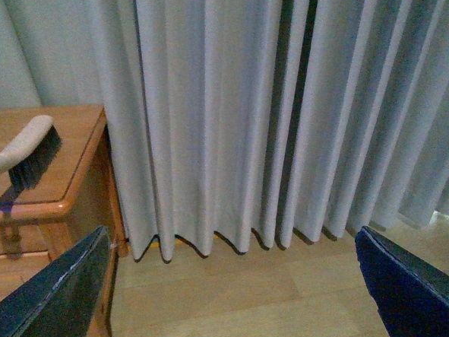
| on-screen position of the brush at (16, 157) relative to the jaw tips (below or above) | above |
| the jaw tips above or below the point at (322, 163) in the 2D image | below |
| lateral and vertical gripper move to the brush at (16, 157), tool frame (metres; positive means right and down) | (-0.271, 0.124) |
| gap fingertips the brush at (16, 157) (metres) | 0.417 |
